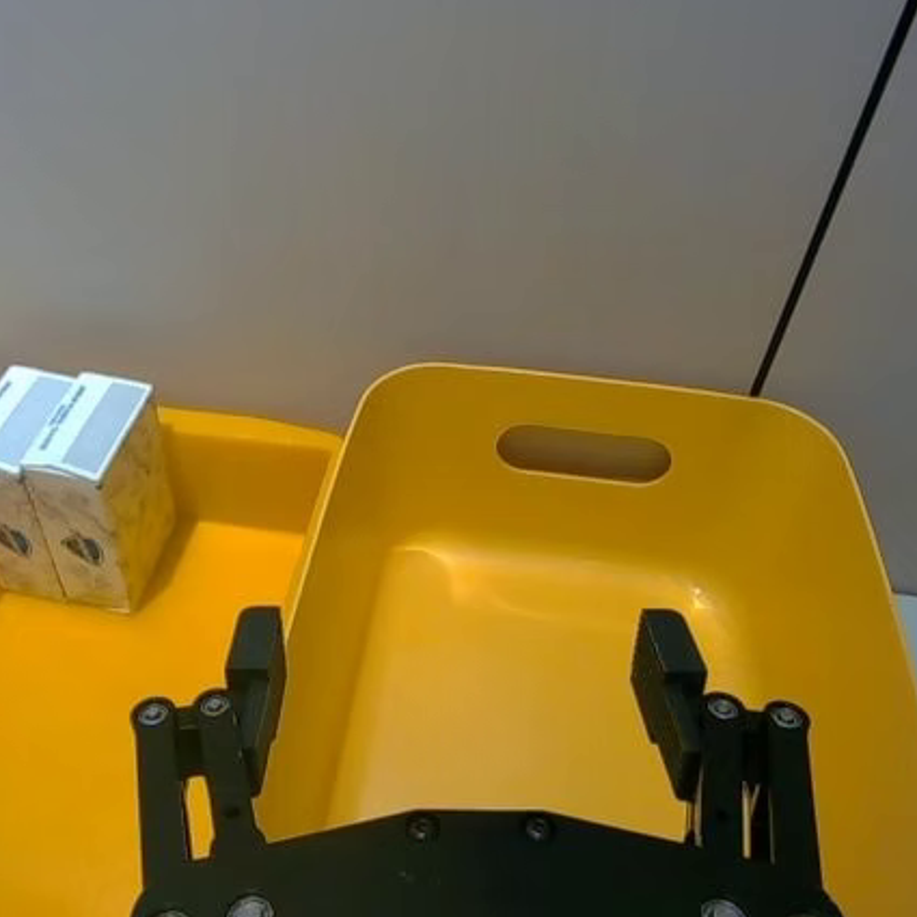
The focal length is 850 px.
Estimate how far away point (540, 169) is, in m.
0.309
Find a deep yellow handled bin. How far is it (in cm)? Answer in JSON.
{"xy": [508, 512], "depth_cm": 42.7}
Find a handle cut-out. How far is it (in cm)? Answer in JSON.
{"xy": [527, 447], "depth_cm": 40.7}
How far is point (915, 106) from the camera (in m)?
0.271
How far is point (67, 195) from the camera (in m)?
0.352
